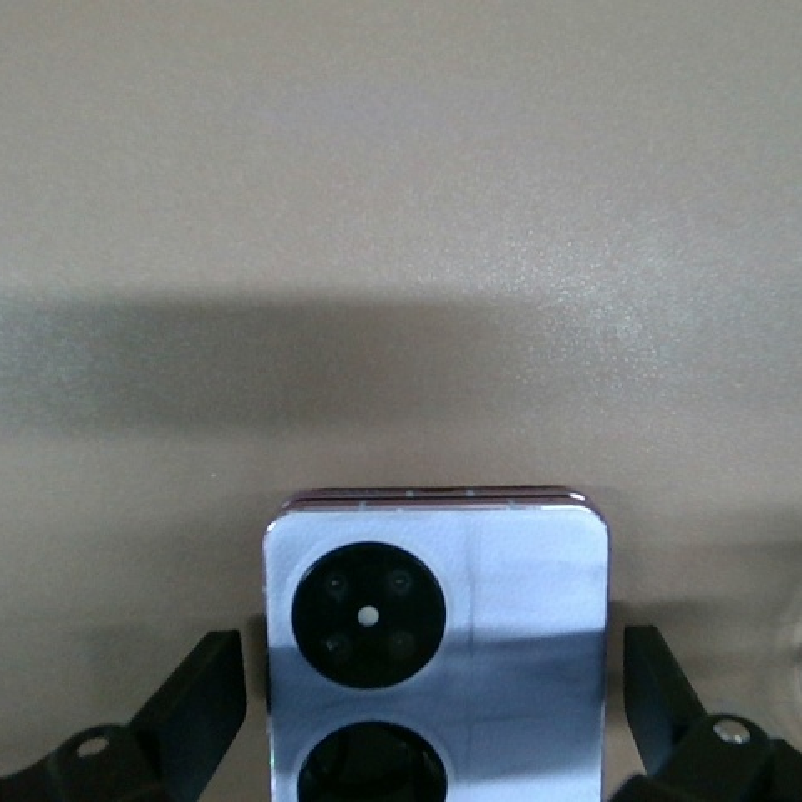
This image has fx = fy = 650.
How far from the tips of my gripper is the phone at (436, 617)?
Distance from the claw tips to the phone at (436, 617) is estimated at 2.9 cm.
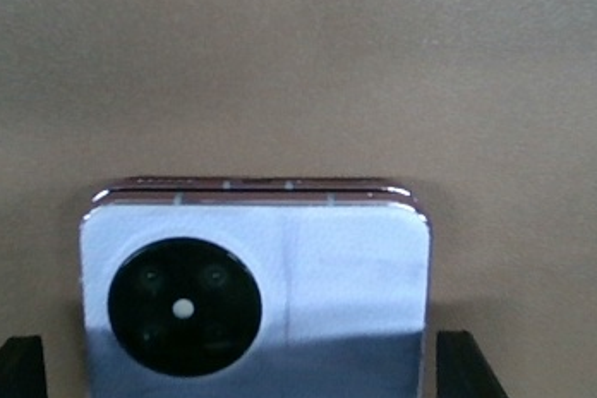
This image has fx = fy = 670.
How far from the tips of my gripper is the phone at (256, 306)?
Distance from the claw tips to the phone at (256, 306) is estimated at 3.2 cm.
